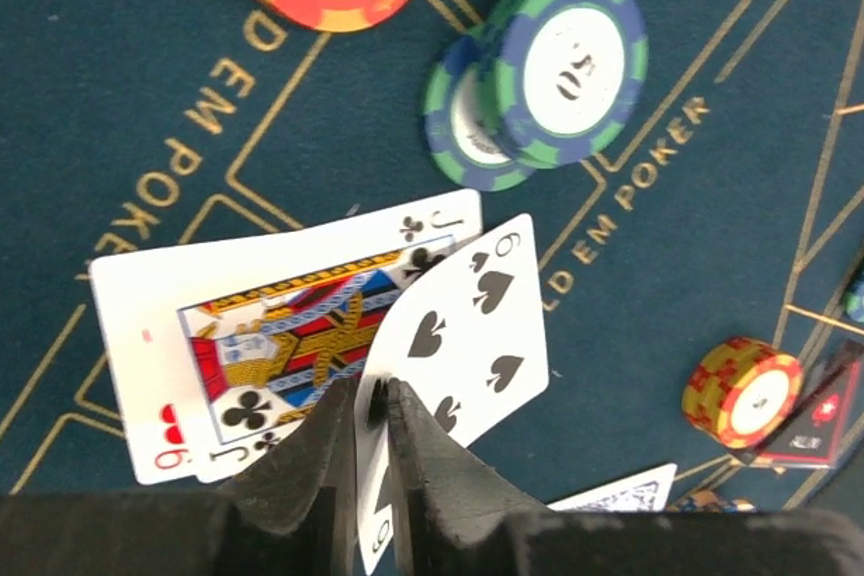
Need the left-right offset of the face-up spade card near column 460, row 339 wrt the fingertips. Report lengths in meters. 0.025 m to the right.
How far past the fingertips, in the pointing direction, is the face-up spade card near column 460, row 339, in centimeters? 2.9 cm.
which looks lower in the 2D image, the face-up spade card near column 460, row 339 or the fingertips The fingertips.
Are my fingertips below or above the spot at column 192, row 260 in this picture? Below.
